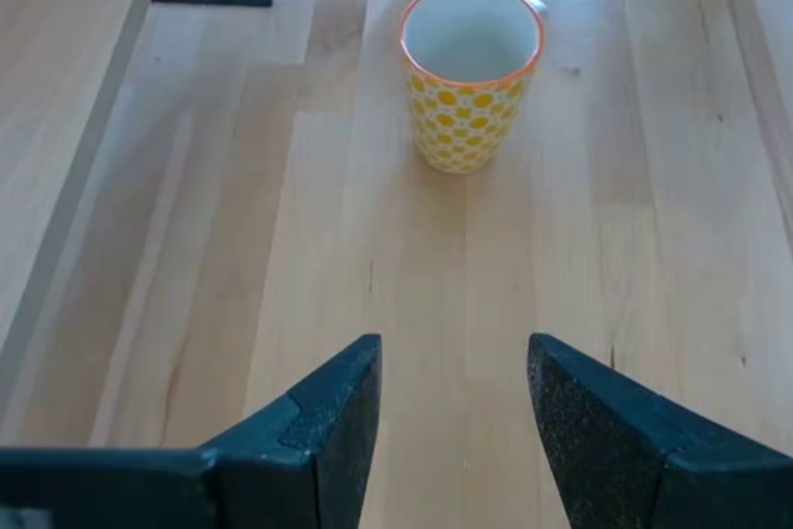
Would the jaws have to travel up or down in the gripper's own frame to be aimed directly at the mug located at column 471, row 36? up
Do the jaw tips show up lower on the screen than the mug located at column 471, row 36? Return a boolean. true
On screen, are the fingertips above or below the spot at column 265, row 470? above
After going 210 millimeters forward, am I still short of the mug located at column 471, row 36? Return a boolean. true
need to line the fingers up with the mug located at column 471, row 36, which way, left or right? right
